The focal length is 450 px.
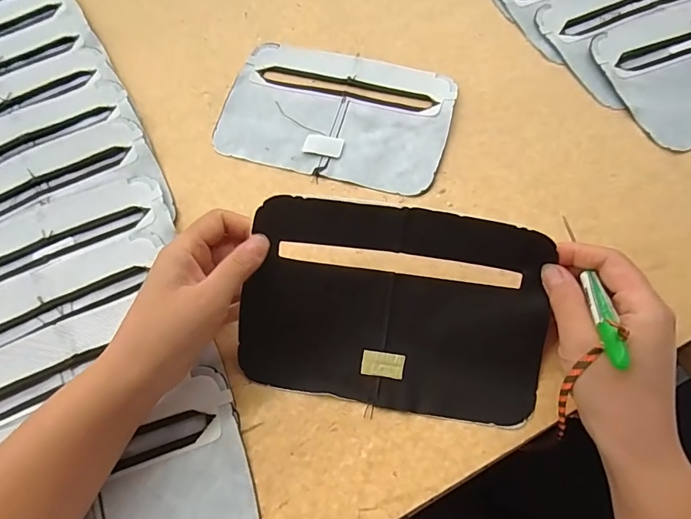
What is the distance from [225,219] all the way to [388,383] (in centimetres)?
15.0

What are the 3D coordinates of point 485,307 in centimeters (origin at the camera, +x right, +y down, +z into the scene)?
(9.1, 3.1, 28.9)

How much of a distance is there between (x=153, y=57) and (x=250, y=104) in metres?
0.112

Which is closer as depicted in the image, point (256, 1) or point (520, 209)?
point (520, 209)

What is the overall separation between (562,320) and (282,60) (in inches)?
12.87

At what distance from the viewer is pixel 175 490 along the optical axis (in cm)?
27.3

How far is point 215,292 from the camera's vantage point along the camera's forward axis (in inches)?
10.03

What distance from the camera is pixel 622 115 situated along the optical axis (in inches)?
14.46

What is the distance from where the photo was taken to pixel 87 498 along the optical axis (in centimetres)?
25.6

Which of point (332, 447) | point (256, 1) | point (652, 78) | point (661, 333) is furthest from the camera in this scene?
point (256, 1)

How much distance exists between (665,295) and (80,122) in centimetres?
48.3

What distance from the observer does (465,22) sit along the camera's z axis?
1.379 feet

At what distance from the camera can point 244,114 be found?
1.295ft

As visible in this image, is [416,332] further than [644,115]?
No

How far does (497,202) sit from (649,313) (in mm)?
136

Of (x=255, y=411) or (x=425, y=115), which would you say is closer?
(x=255, y=411)

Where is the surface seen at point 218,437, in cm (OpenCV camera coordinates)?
(-8.0, 11.3, 28.3)

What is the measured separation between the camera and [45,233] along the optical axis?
0.350 meters

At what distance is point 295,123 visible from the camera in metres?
0.386

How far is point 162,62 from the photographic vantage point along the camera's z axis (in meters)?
0.419

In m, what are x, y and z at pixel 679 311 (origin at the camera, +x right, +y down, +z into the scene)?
(0.224, 0.035, 0.299)

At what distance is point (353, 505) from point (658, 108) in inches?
14.98

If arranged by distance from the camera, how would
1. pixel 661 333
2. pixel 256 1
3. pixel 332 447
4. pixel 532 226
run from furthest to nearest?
pixel 256 1, pixel 532 226, pixel 332 447, pixel 661 333
